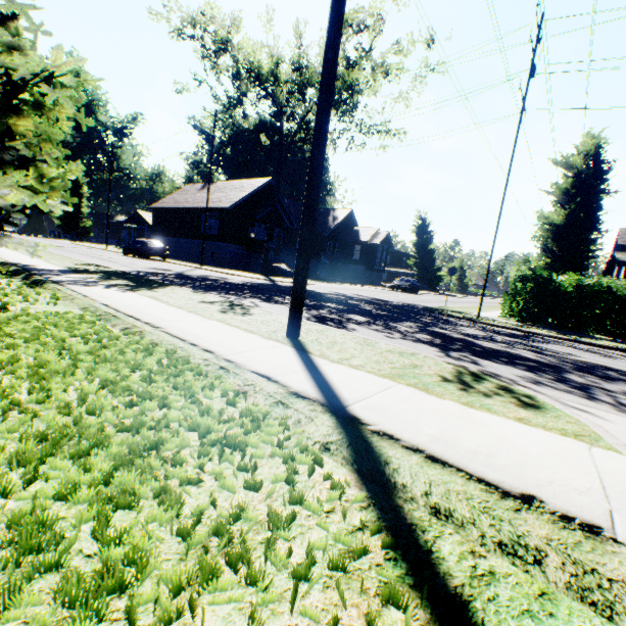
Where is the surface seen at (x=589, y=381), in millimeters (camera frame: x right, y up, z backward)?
(4625, -1141, -5542)

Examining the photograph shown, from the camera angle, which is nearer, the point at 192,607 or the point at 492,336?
the point at 192,607

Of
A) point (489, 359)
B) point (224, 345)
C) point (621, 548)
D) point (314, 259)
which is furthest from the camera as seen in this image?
point (314, 259)

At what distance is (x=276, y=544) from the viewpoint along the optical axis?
1454 mm

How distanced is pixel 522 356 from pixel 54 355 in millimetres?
7865

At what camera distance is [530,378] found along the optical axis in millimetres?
5140

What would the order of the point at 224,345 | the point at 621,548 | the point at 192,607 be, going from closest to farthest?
1. the point at 192,607
2. the point at 621,548
3. the point at 224,345

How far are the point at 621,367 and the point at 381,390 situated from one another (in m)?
7.52

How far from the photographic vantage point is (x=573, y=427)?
10.2 ft

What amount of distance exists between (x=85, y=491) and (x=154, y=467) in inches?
14.0

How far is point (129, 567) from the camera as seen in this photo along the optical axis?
1.25 meters

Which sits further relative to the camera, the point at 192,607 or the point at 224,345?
the point at 224,345

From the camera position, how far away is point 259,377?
3.20 m

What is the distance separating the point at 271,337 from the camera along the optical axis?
196 inches

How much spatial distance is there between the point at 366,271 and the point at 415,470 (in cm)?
4584

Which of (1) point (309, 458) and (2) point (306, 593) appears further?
(1) point (309, 458)

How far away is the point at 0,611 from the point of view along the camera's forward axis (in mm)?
1020

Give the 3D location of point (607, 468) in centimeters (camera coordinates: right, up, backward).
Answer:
(214, -113, -241)

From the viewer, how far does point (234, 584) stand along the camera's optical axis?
1248 mm

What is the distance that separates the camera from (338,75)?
2301 centimetres

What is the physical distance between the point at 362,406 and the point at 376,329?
5.20 m

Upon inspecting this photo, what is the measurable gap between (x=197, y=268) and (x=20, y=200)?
21.3 meters

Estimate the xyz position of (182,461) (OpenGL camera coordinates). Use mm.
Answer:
(-741, -836, -1838)
